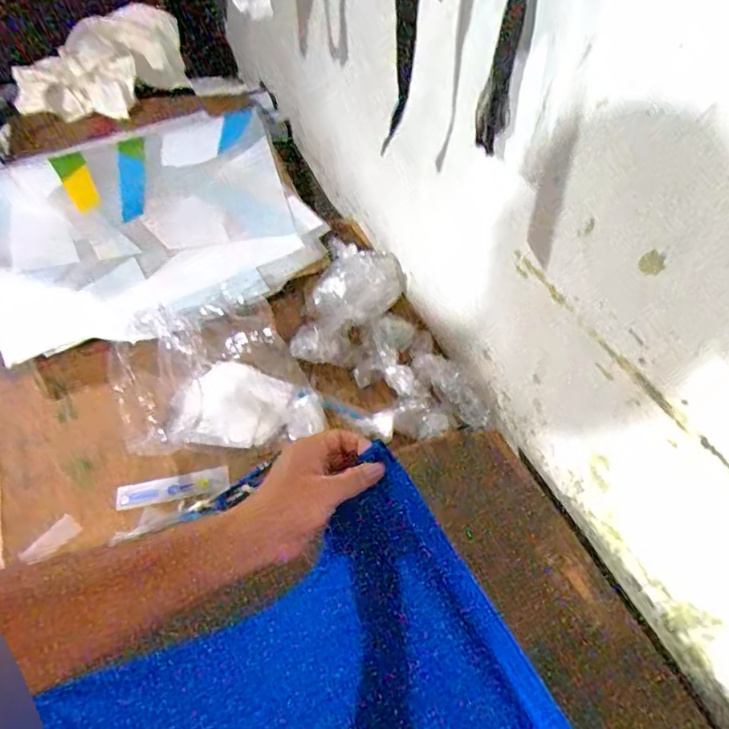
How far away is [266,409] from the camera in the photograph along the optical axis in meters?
0.748

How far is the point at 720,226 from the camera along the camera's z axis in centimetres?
36.9

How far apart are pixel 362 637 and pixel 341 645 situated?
0.061ft

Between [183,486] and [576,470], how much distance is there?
18.41 inches

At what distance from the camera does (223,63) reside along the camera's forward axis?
1405 mm

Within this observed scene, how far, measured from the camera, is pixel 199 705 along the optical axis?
0.469 metres

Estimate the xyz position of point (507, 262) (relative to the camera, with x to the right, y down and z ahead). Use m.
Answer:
(0.162, -0.115, 0.631)

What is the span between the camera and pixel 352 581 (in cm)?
48.8

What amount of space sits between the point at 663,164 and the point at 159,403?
0.621 metres

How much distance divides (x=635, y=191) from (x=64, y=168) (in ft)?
2.980

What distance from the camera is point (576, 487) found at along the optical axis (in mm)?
639

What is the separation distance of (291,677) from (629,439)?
37.0cm

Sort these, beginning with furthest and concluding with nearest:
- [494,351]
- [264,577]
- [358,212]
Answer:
[358,212] > [494,351] > [264,577]

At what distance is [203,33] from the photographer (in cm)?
126.8

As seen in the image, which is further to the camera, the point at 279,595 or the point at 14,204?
the point at 14,204

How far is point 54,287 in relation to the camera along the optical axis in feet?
2.827

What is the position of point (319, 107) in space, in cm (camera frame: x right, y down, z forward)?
(-8.3, -47.7, 104.2)

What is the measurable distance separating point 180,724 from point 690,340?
502 millimetres

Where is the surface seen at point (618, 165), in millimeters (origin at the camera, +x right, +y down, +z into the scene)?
(203, -159, 441)

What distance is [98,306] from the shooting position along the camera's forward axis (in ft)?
2.875

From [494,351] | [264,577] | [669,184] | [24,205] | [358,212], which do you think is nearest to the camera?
[669,184]

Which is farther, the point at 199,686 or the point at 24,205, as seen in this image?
the point at 24,205

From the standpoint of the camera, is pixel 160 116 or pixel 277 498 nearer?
pixel 277 498
